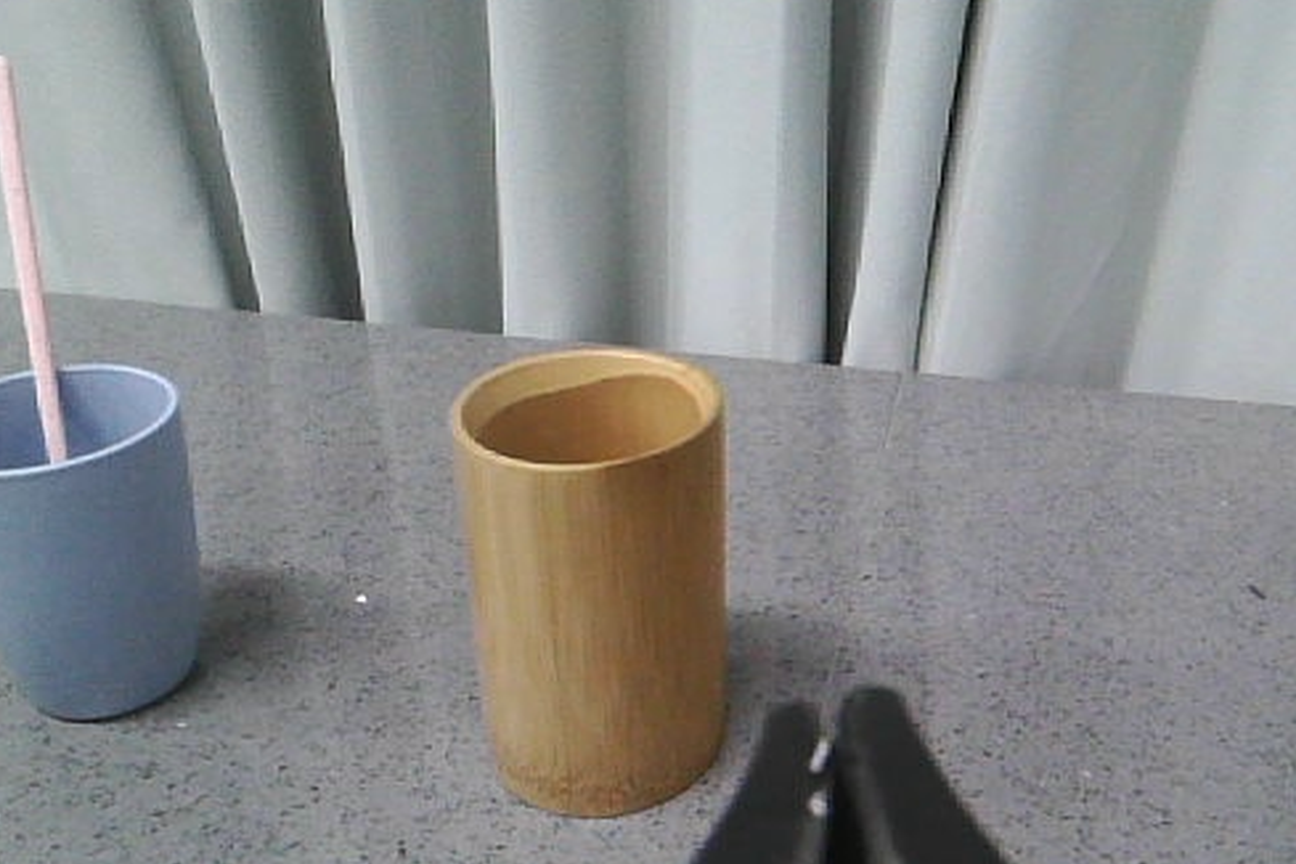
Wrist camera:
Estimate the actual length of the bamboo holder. approximately 14.9 centimetres
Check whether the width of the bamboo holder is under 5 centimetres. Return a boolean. false
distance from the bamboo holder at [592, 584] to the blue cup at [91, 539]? approximately 16.6 centimetres
